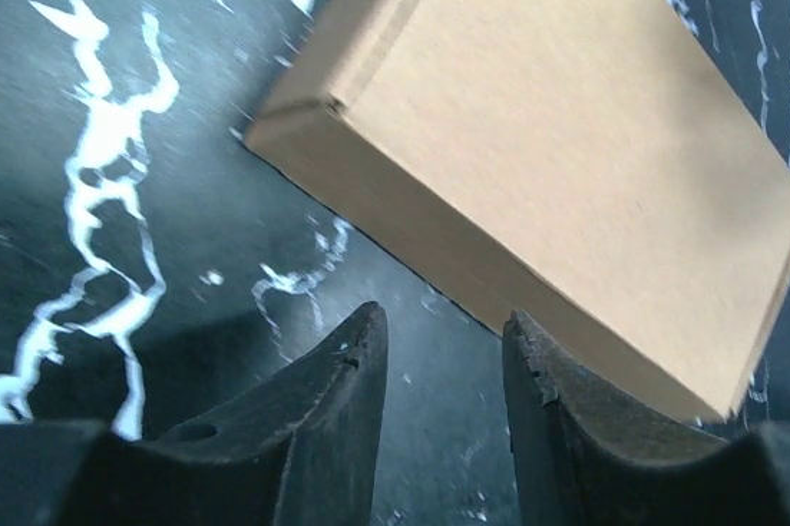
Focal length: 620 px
Is the gripper currently to the right of the cardboard at (506,118), so that it must move left? Reply YES or NO. NO.
What's the depth of the cardboard at (506,118) in this frame? In inches, please. No need to be exact. Reply in plain English. Around 6 in.
